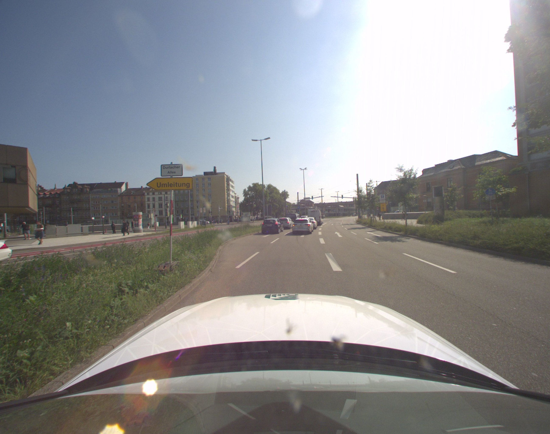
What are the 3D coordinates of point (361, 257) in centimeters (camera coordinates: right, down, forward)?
(303, 152, 756)

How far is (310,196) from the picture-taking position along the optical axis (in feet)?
160

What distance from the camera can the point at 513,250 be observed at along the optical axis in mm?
7009

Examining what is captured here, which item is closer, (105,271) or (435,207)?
(105,271)

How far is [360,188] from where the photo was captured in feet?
127

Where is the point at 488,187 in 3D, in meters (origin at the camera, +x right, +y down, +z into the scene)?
(19.26, -2.55, 18.88)

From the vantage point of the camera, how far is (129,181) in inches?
208

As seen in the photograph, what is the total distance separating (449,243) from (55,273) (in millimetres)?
14146

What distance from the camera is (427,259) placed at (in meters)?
6.96

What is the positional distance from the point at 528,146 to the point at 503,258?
3.61 m

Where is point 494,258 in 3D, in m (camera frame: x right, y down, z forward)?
(7.39, 1.43, 7.04)

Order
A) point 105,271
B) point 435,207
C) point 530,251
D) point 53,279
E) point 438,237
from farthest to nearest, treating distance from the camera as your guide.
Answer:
point 435,207 → point 438,237 → point 530,251 → point 105,271 → point 53,279

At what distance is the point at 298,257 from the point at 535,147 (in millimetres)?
8447

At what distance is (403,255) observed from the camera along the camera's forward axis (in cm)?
786

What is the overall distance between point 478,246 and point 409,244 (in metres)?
2.57

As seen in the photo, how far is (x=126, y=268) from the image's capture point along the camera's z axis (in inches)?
203

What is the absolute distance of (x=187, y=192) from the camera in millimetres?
5757

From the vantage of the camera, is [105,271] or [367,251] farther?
[367,251]

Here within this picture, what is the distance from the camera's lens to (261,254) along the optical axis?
28.1 ft

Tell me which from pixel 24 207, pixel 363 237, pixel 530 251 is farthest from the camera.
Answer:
pixel 24 207

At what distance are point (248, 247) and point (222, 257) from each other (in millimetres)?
2513

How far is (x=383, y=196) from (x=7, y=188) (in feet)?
108

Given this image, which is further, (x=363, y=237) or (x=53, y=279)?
(x=363, y=237)
